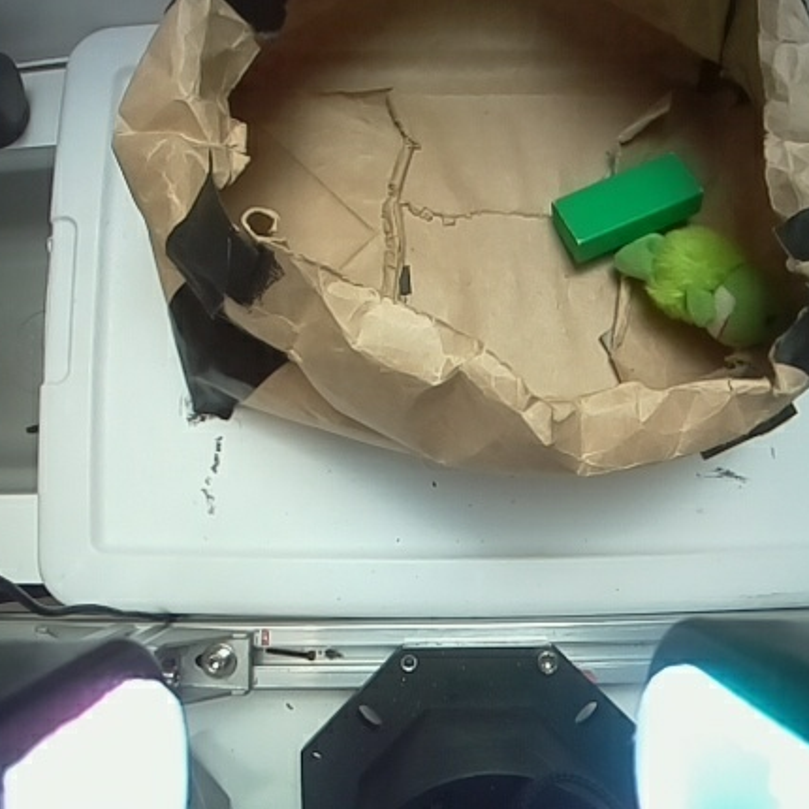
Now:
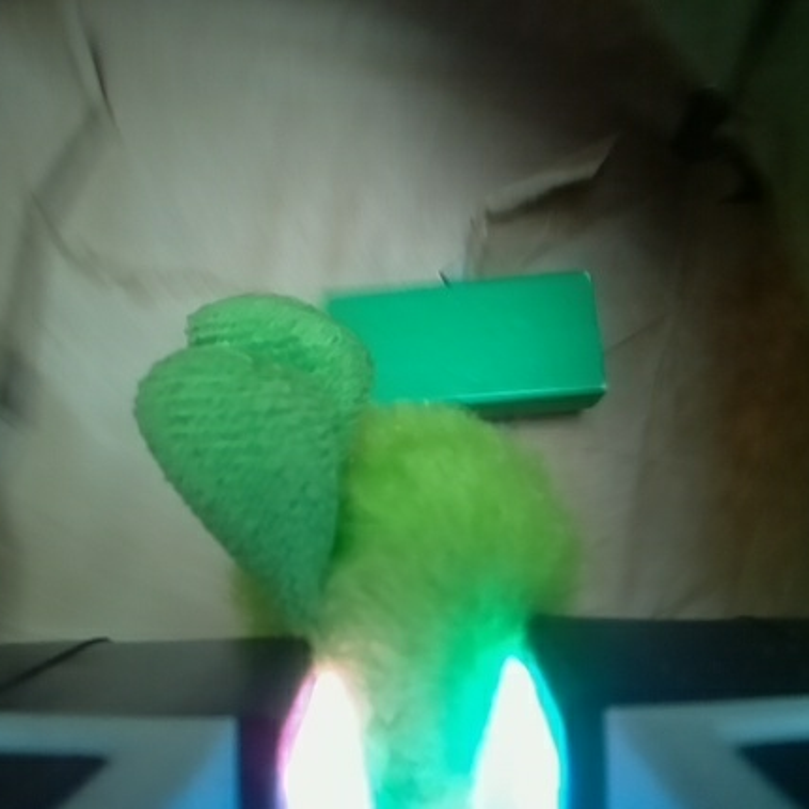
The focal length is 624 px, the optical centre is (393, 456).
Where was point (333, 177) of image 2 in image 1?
[534, 147]
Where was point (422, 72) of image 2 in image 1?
[564, 85]
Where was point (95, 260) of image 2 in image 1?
[426, 215]
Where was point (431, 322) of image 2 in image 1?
[609, 198]
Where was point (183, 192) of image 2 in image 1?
[461, 173]
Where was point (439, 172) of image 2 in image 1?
[586, 131]
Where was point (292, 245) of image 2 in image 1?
[522, 185]
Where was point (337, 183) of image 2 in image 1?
[536, 149]
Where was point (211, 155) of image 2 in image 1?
[470, 151]
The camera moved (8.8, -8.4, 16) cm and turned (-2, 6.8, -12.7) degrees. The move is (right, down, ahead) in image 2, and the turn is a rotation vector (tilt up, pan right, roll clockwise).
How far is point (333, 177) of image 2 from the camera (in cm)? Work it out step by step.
Match in image 1: (534, 147)
Lens distortion: small
Without the rotation = (534, 147) rotated by (2, -6.8, 12.7) degrees = (526, 158)
Disparity in x = 526 - 333 = 193 px
Pixels from centre = 526 - 393 = 133 px
Depth = (focal length × move right - pixels from centre × move ahead) / disparity = (624 × 8.8 - 133 × 16) / 193 = (5491.2 - 2128) / 193 = 3363.2 / 193 = 17.4 cm
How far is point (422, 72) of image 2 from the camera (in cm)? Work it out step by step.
Match in image 1: (564, 85)
Lens distortion: too large to triangulate
Estimated depth ≈ 16.8 cm
